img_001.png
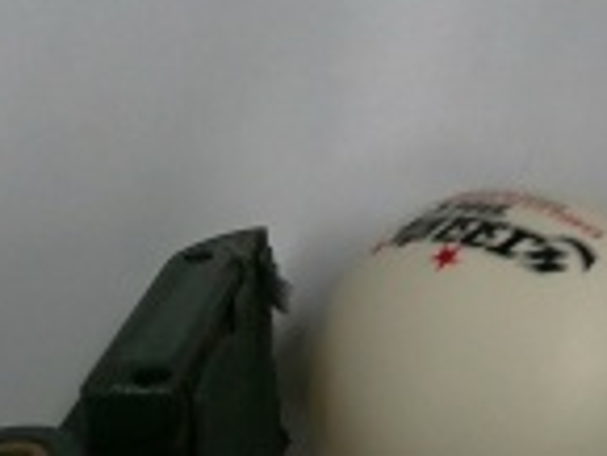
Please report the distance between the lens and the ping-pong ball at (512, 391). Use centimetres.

6.6

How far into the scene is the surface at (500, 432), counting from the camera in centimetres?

6.6

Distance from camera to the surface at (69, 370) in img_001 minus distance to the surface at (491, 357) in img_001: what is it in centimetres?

4.5

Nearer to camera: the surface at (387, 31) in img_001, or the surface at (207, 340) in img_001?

surface at (207, 340) in img_001

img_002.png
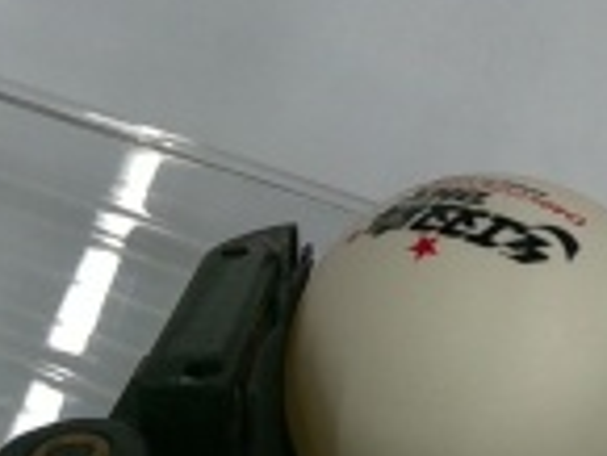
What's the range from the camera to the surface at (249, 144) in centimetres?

21.9

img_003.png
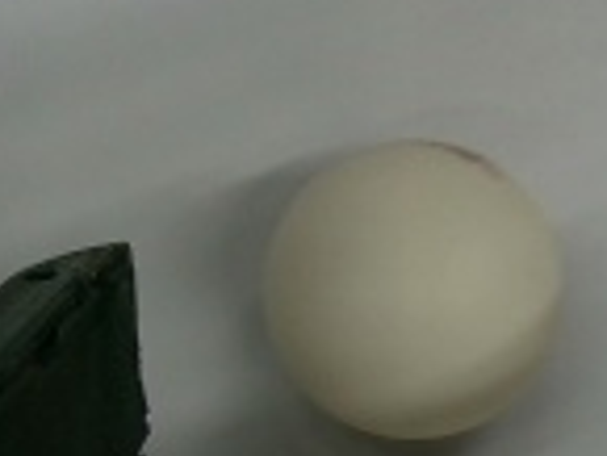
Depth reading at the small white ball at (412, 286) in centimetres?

10.5

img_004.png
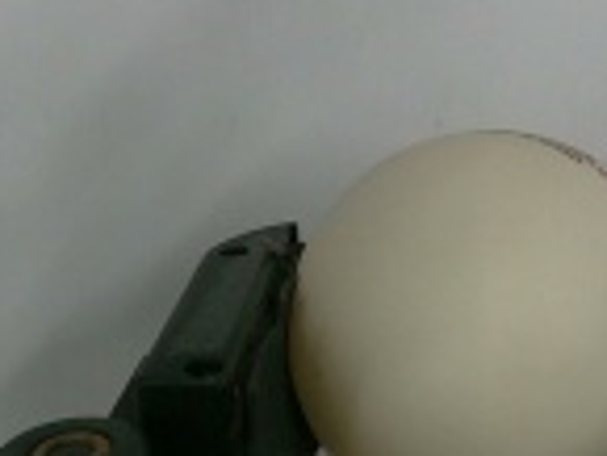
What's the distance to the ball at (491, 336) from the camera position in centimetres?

6.8

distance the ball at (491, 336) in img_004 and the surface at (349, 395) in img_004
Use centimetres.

1.3

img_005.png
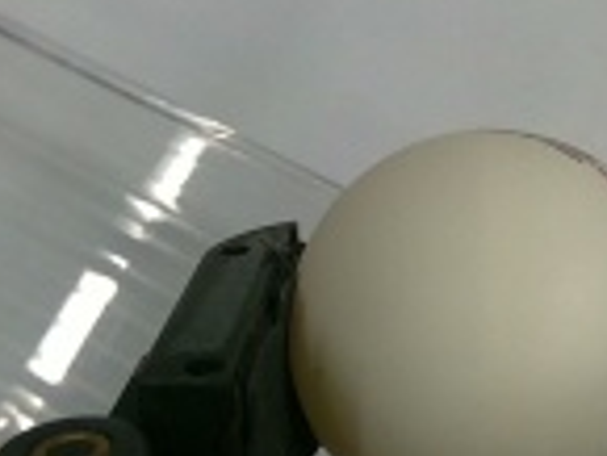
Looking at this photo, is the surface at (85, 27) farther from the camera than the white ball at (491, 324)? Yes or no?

Yes.

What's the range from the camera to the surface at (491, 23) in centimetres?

26.2

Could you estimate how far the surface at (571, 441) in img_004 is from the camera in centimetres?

6.7

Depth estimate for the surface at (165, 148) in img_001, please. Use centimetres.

11.8

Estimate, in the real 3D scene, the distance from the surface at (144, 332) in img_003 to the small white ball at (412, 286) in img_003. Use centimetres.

5.0

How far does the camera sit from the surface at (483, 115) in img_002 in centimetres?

21.3

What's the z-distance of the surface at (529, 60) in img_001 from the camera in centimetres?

12.0

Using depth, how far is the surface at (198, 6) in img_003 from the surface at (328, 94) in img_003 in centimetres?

2.6

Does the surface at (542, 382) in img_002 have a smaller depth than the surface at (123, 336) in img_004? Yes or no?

Yes.

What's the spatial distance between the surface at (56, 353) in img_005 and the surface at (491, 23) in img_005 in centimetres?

15.1

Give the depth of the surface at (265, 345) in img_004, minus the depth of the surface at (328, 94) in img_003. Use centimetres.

-7.7

